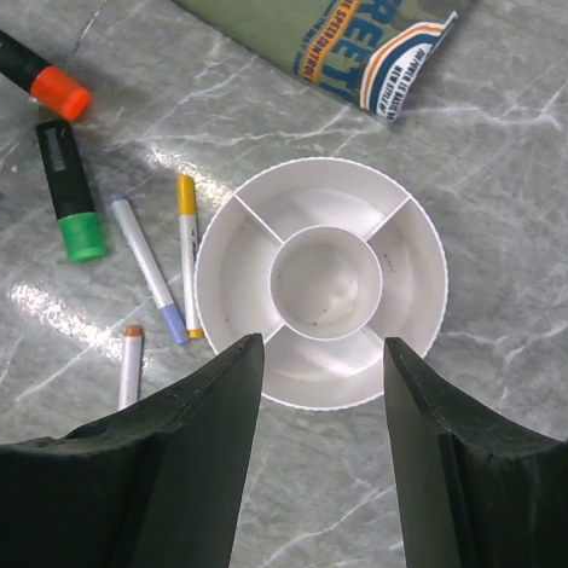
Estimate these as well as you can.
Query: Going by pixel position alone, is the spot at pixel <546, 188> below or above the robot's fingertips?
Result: above
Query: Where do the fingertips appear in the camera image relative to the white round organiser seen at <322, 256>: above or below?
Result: below
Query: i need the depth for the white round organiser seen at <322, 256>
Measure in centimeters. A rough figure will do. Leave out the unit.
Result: 35
